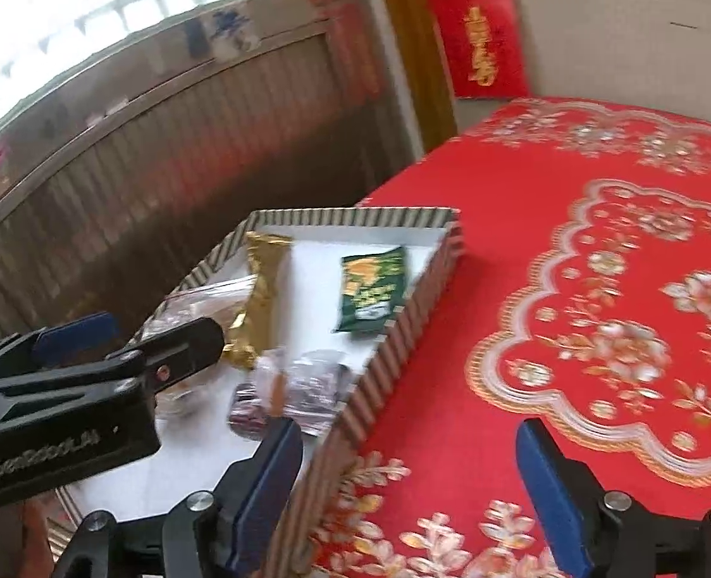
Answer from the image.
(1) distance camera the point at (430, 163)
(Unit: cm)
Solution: 44.6 centimetres
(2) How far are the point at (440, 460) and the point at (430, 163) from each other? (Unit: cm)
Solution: 36.1 centimetres
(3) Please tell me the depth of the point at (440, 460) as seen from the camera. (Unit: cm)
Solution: 17.7 centimetres
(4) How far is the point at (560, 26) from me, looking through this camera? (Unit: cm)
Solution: 46.9 centimetres
